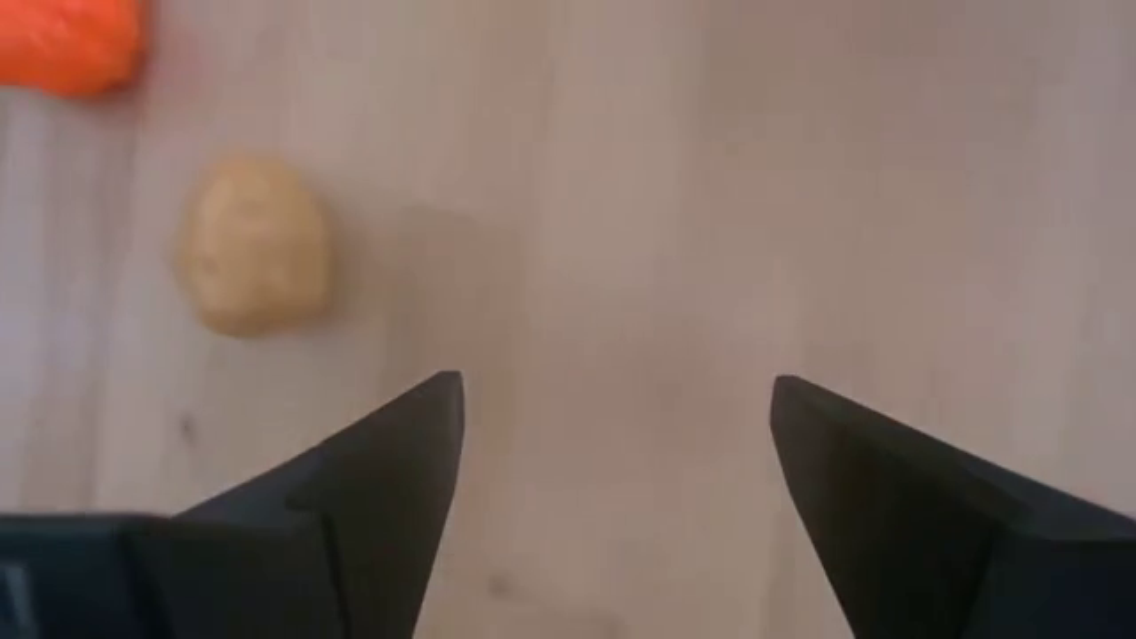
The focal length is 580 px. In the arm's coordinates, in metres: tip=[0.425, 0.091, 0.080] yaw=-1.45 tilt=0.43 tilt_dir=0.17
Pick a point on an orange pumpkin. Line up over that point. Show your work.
Orange pumpkin: pixel (73, 43)
Where the gripper would land: (603, 388)
Gap right in the picture ≈ -0.163 m
Gap up in the picture ≈ 0.105 m
Picture right, in the arm's axes = (cos(yaw), sin(yaw)) = (cos(-1.45), sin(-1.45)) = (0.121, -0.993)
Picture up, in the arm's axes = (-sin(yaw), cos(yaw)) = (0.993, 0.121)
Move = gap right * picture right + gap up * picture up = -0.163 * (0.121, -0.993) + 0.105 * (0.993, 0.121) = (0.085, 0.175) m
Goal = tip + move = (0.425, 0.091) + (0.085, 0.175) = (0.510, 0.266) m
Length of the move = sqrt(0.085^2 + 0.175^2) = 0.195 m
Lined up to begin with (within 0.02 m)? 0.195 >= 0.02, so no
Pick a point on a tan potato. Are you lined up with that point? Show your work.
Tan potato: pixel (254, 249)
Where the gripper would land: (603, 388)
Gap right in the picture ≈ -0.103 m
Gap up in the picture ≈ 0.042 m
Picture right, in the arm's axes = (cos(yaw), sin(yaw)) = (cos(-1.45), sin(-1.45)) = (0.121, -0.993)
Picture up, in the arm's axes = (-sin(yaw), cos(yaw)) = (0.993, 0.121)
Move = gap right * picture right + gap up * picture up = -0.103 * (0.121, -0.993) + 0.042 * (0.993, 0.121) = (0.029, 0.107) m
Goal = tip + move = (0.425, 0.091) + (0.029, 0.107) = (0.454, 0.198) m
Length of the move = sqrt(0.029^2 + 0.107^2) = 0.111 m
Lined up (within 0.02 m)? 0.111 >= 0.02, so no
